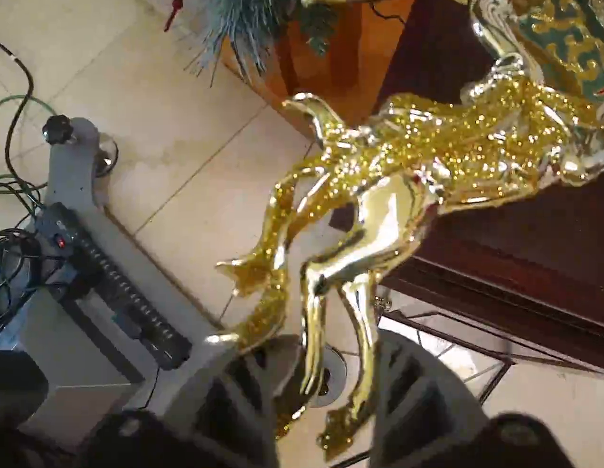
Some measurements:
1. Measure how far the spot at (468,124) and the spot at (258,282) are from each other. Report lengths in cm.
6.4 cm
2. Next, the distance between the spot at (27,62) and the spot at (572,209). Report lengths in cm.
127.2 cm
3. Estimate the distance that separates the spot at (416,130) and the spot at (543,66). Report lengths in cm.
4.4 cm
